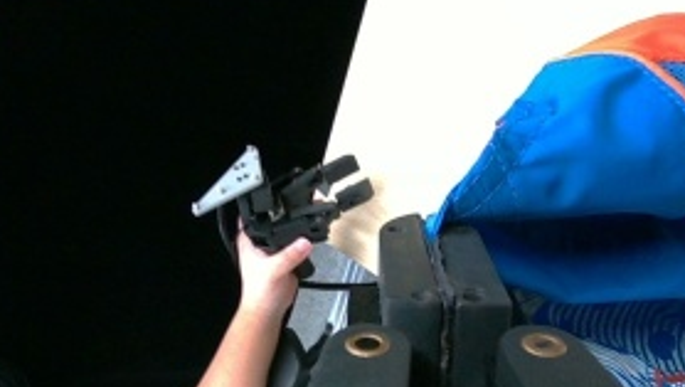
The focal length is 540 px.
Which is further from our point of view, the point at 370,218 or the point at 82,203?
the point at 82,203

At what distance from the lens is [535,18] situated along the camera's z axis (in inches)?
18.32

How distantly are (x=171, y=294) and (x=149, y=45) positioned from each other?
599 millimetres

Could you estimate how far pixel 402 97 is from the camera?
1.988 ft

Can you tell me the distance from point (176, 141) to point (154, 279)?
0.35 metres

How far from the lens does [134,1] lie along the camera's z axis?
3.712ft

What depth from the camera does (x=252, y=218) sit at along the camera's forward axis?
0.55 metres

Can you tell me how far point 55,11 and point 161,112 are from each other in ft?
0.88

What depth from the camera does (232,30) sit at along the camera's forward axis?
123.2 cm

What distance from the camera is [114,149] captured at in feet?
3.95

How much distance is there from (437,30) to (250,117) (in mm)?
803

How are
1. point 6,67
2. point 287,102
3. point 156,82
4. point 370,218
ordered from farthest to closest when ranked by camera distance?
point 287,102
point 156,82
point 6,67
point 370,218

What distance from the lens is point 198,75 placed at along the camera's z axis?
4.031ft

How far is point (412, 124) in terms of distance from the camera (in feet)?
1.92

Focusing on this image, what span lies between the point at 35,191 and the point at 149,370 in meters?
0.55

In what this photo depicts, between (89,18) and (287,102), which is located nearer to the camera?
(89,18)

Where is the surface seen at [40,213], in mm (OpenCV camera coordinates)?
(-639, 44, 1175)

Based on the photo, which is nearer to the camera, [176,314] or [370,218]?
[370,218]

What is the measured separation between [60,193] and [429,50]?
0.93 metres

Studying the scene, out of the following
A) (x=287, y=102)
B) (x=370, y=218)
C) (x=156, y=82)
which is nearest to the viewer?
(x=370, y=218)

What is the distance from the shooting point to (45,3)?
1.07 m

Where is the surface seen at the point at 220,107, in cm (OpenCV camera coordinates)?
(-27.9, -19.8, 127.2)

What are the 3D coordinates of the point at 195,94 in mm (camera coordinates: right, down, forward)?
(-326, -220, 1241)
